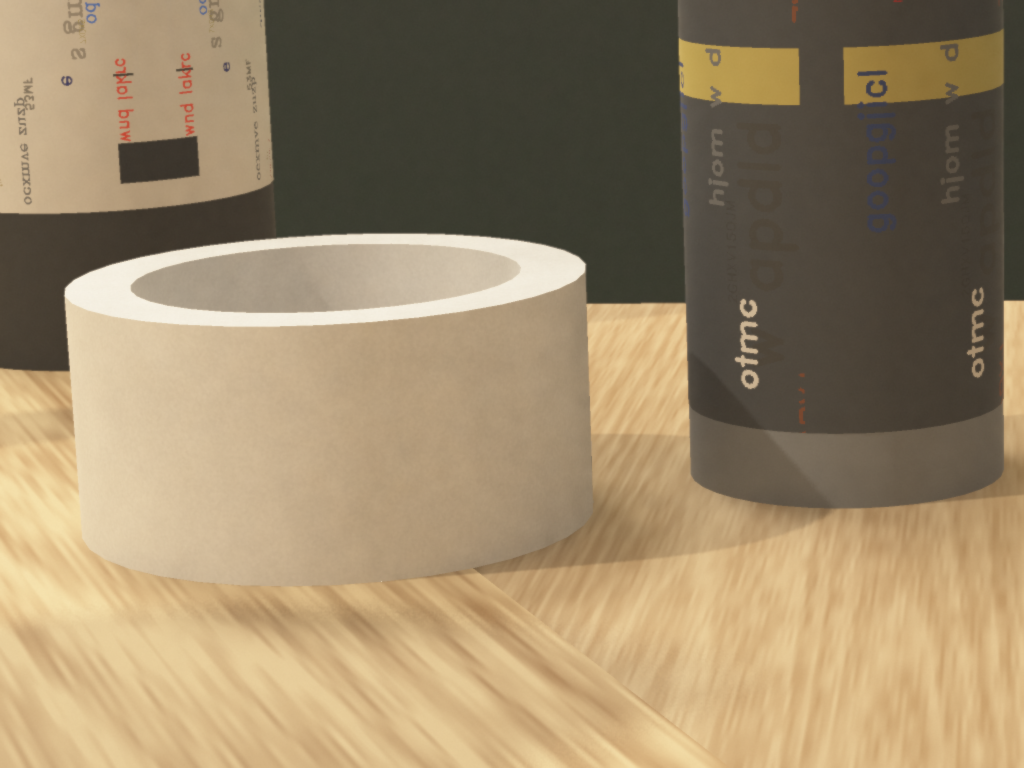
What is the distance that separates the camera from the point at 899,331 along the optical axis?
0.55 metres

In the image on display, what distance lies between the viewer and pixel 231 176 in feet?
2.38

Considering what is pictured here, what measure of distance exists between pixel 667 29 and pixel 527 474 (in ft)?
1.74

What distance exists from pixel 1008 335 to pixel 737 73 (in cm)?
19.3

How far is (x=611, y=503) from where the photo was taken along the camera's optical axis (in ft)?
1.87

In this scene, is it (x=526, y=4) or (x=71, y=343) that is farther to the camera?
(x=526, y=4)

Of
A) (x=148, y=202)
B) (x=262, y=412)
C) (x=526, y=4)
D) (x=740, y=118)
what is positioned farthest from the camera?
(x=526, y=4)

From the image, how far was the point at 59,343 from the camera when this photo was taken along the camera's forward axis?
0.72 metres

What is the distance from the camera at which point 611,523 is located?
1.822 ft

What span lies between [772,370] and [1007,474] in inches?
2.30

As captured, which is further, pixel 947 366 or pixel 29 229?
pixel 29 229

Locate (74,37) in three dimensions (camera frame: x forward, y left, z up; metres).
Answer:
(0.700, 0.107, 0.085)

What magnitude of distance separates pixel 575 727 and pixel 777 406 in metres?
0.14

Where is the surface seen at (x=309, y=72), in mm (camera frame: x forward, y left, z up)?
(1065, 75, 116)

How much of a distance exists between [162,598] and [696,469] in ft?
0.40

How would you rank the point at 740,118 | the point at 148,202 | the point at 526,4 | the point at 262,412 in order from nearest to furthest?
the point at 262,412, the point at 740,118, the point at 148,202, the point at 526,4

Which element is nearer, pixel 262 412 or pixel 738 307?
pixel 262 412

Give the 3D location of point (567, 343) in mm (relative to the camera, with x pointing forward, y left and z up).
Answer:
(541, -10, 8)

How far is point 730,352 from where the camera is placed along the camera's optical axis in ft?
1.85

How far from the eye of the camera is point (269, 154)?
74.7 centimetres

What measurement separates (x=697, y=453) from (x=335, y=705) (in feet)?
0.49

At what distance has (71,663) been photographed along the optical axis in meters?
0.48

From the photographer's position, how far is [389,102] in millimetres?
1062
